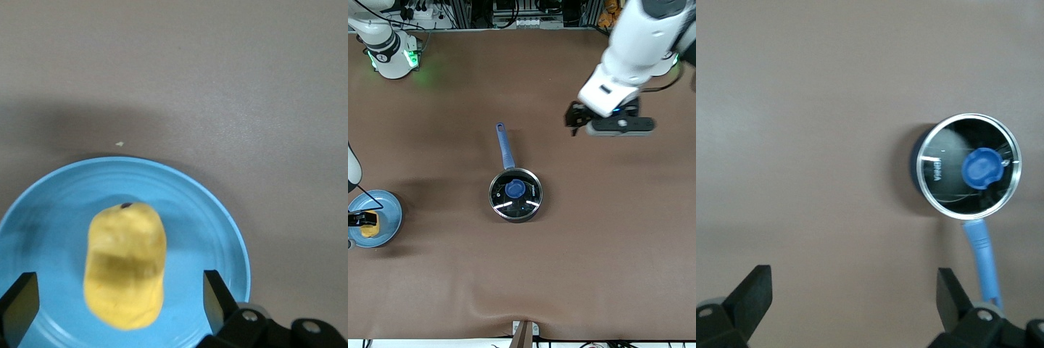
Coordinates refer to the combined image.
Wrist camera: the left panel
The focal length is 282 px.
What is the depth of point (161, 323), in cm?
23.3
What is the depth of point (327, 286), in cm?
23.3
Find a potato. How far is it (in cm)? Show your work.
Pixel: (125, 265)
Endpoints: (121, 329), (128, 203)
Apparent size = √((128 − 121)² + (329 − 203)²) = 126 px
Actual size ≈ 8.9 cm
Depth = focal length × actual size ÷ apparent size = 282 × 8.9 ÷ 126 = 19.9 cm
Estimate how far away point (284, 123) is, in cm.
21.0
